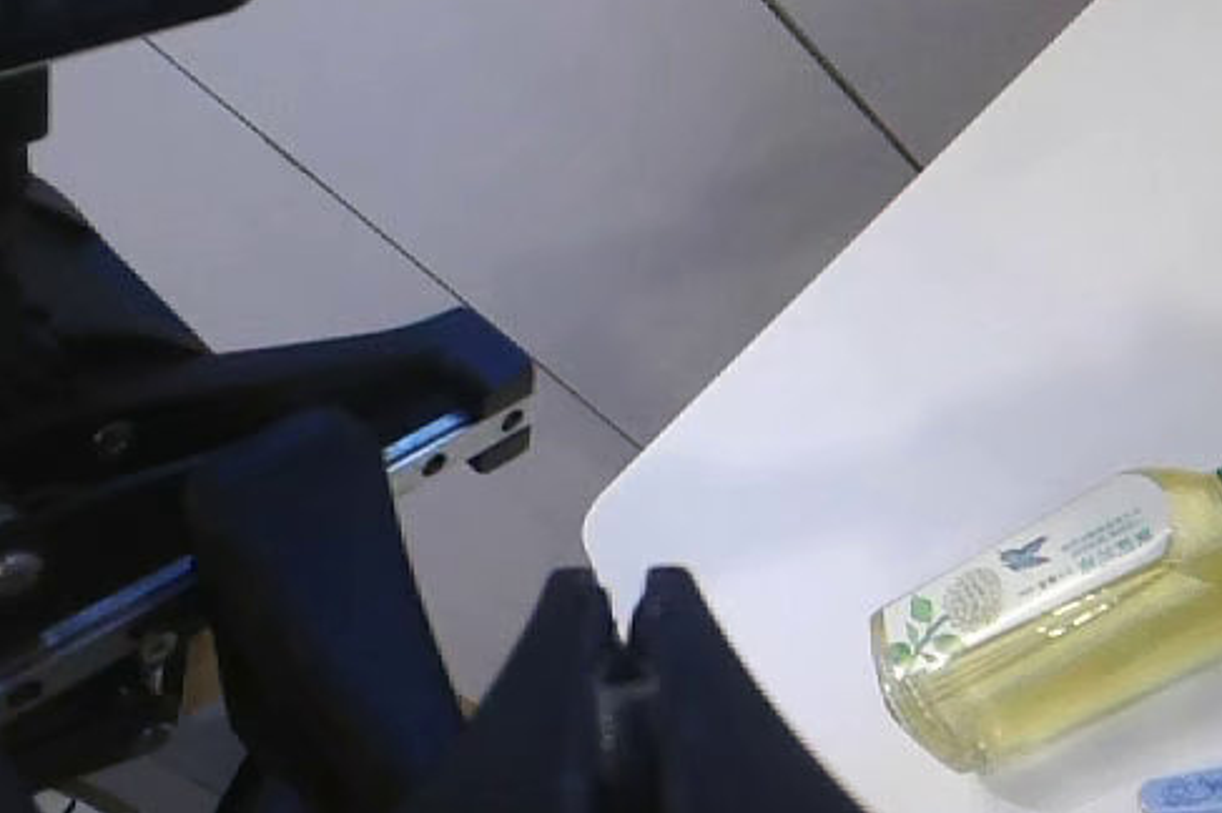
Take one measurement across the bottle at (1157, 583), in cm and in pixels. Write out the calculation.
Physical span: about 7.5 cm
Endpoints: (1106, 483), (1202, 669)
Span in pixels = sqrt((1202 - 1106)^2 + (669 - 483)^2) = 209 px
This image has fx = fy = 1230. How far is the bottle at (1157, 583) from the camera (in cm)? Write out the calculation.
Distance from the camera = focal length * physical span / span in pixels = 1230 * 7.5 / 209 = 44.1 cm
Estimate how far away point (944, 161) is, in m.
0.845
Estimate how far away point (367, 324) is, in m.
1.356
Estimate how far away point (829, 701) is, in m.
0.598
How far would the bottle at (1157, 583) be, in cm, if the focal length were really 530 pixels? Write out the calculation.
Distance from the camera = focal length * physical span / span in pixels = 530 * 7.5 / 209 = 19.0 cm
